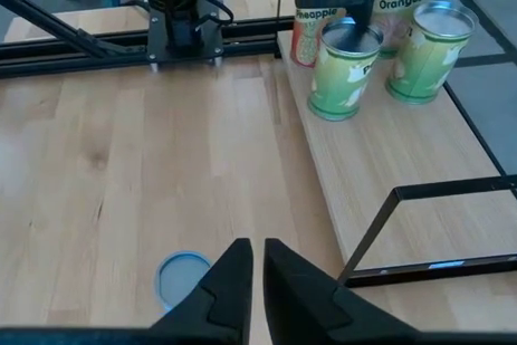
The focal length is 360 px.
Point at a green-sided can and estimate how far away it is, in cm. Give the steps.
Location: (446, 21)
Opposite edges: (407, 40), (454, 64)
Span in the image = sqrt((454 - 407)^2 + (64 - 40)^2) = 53 px
Real span: about 6.3 cm
Depth = focal length * real span / span in the image = 360 * 6.3 / 53 = 42.8 cm
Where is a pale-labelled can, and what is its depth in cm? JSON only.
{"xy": [309, 20], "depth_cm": 46.4}
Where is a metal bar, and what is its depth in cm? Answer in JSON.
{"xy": [458, 188], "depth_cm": 24.1}
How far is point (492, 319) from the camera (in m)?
0.36
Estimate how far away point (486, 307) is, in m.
0.37
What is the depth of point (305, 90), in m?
0.50
